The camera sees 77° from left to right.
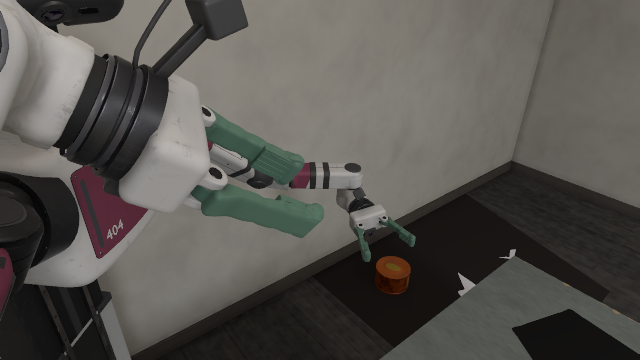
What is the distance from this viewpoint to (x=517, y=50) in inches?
104.22

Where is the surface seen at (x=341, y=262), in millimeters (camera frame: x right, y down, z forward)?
(122, 469, 2277)

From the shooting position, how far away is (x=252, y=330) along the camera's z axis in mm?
1858

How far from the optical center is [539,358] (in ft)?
2.70

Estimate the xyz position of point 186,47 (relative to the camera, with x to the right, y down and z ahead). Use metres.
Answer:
(-0.074, -0.074, 0.223)

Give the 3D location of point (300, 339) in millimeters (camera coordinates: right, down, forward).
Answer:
(-88, 723, 1817)

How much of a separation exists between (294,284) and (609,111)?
2331mm

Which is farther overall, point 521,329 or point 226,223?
point 226,223

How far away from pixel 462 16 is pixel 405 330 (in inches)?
64.49

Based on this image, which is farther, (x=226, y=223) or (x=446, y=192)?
(x=446, y=192)

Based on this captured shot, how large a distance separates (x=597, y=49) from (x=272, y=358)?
8.876 ft

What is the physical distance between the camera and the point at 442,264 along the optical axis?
7.451 ft

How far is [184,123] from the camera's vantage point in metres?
0.23

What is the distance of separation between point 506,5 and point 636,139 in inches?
48.10

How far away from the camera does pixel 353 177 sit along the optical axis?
1.00 m

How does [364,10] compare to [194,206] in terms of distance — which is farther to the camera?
[364,10]

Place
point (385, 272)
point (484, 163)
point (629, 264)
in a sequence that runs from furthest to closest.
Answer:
1. point (484, 163)
2. point (629, 264)
3. point (385, 272)

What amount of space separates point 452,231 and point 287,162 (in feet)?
7.90

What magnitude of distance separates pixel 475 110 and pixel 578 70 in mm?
794

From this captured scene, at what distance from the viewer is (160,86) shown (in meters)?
0.22

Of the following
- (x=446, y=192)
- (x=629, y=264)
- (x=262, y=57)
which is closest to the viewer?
(x=262, y=57)

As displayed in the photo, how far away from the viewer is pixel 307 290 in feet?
6.84

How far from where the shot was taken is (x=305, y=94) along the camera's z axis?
1.68m
